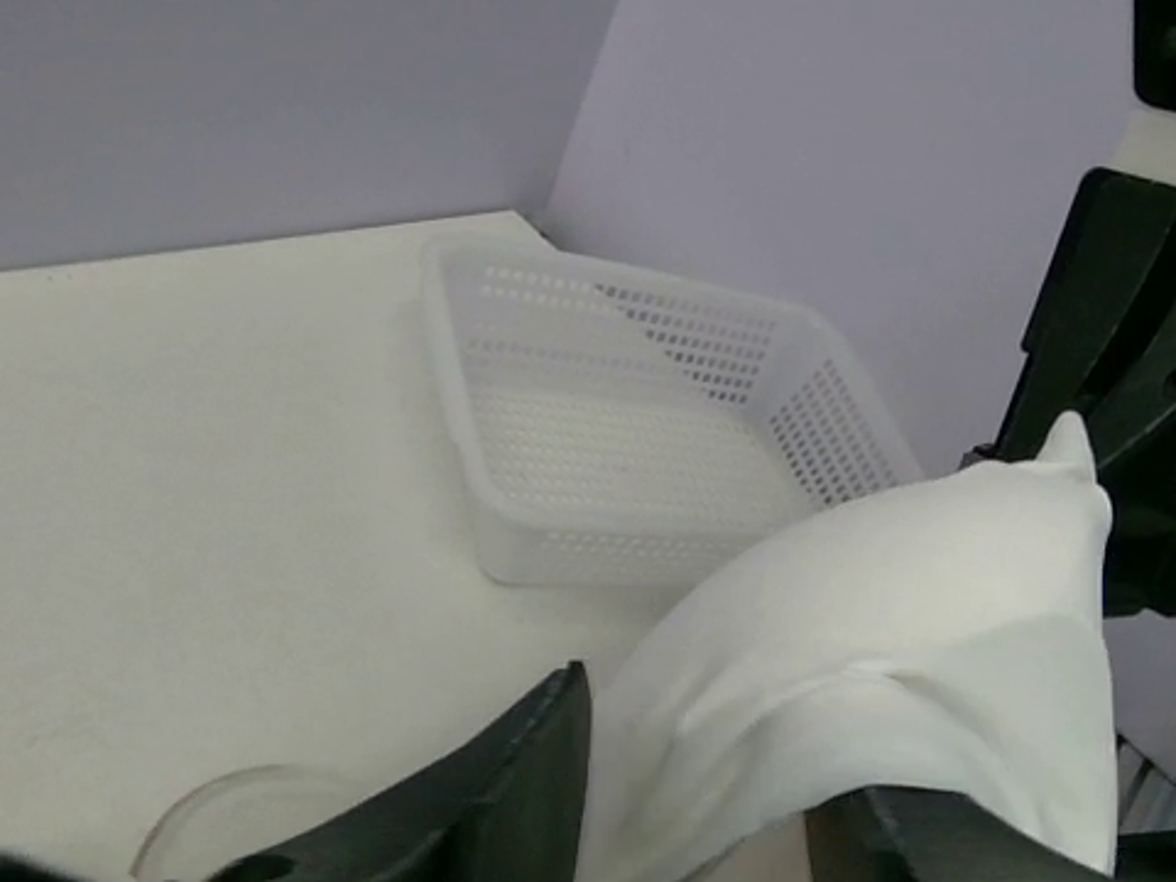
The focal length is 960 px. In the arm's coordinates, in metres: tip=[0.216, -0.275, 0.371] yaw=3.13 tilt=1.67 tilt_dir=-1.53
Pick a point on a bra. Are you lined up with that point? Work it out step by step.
Bra: pixel (907, 621)
Going straight down, the gripper lands at: (693, 691)
Gap right in the picture ≈ 0.024 m
Gap up in the picture ≈ 0.004 m
Picture right, in the arm's axes = (cos(yaw), sin(yaw)) = (cos(3.13), sin(3.13)) = (-1.000, 0.012)
Picture up, in the arm's axes = (-sin(yaw), cos(yaw)) = (-0.012, -1.000)
Move = gap right × picture right + gap up × picture up = 0.024 × (-1.000, 0.012) + 0.004 × (-0.012, -1.000) = (-0.024, -0.004) m
Target = tip + move = (0.216, -0.275) + (-0.024, -0.004) = (0.192, -0.279) m
Distance to move = √((-0.024)² + (-0.004)²) = 0.024 m
Lined up (within 0.02 m)? 0.024 ≥ 0.02, so no
